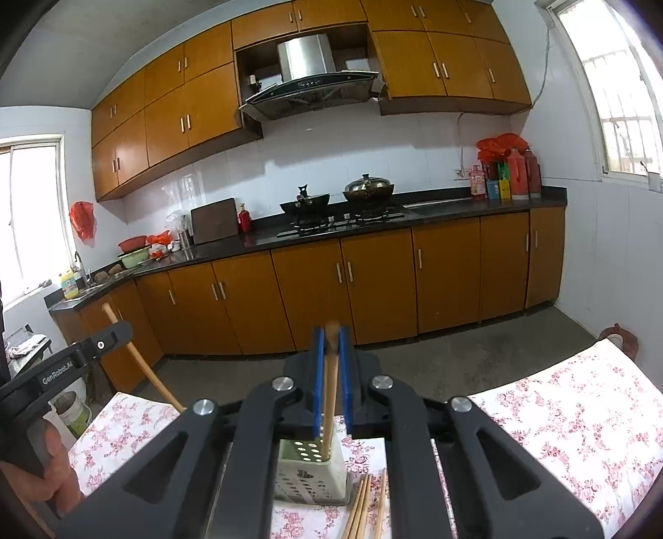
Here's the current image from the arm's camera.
Prompt: How far is the spot at pixel (430, 76) from where the picture was taken?
Options: 3.8 feet | 8.2 feet
Response: 3.8 feet

Prompt: What is the distance between the camera and the spot at pixel (208, 413)?
Options: 0.2 feet | 0.1 feet
Response: 0.2 feet

Prompt: Which one is more distant from the lens: the spot at pixel (129, 294) or the spot at pixel (523, 371)?
Options: the spot at pixel (523, 371) | the spot at pixel (129, 294)
Response: the spot at pixel (129, 294)

